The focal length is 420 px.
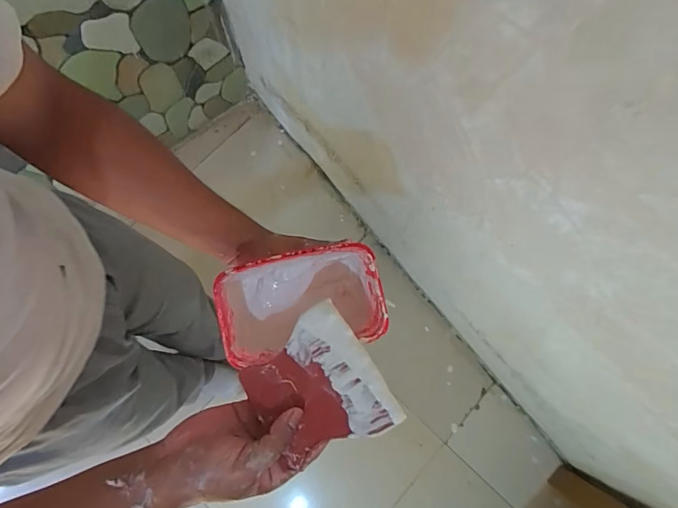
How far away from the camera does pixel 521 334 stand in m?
0.971

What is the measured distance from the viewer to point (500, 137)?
1.871 ft

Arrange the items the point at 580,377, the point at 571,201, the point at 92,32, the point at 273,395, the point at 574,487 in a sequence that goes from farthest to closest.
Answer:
1. the point at 574,487
2. the point at 92,32
3. the point at 580,377
4. the point at 571,201
5. the point at 273,395

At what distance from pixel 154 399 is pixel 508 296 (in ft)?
2.408

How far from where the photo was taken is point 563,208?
560mm

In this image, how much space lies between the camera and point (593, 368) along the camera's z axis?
76.7 cm

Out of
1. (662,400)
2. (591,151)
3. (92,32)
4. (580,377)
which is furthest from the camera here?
(92,32)

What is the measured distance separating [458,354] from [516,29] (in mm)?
1060

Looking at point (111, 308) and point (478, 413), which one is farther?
point (478, 413)

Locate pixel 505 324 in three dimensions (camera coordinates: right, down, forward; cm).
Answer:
(39.3, 16.7, 100.6)

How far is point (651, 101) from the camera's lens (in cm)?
37.5

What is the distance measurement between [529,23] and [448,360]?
107.7 centimetres

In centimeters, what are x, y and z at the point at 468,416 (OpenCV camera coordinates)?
(40.3, 50.7, 132.0)

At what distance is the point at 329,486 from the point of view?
4.219ft

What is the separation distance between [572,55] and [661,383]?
50.8 centimetres

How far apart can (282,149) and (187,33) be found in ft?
1.589

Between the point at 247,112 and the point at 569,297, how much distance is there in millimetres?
1256

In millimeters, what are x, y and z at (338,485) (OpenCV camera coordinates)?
(-3, 704, 1280)

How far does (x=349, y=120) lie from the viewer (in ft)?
3.083

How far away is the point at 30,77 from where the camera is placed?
0.320m

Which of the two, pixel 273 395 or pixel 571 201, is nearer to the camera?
pixel 273 395

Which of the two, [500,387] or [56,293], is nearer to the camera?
[56,293]

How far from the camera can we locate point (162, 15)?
3.492 feet
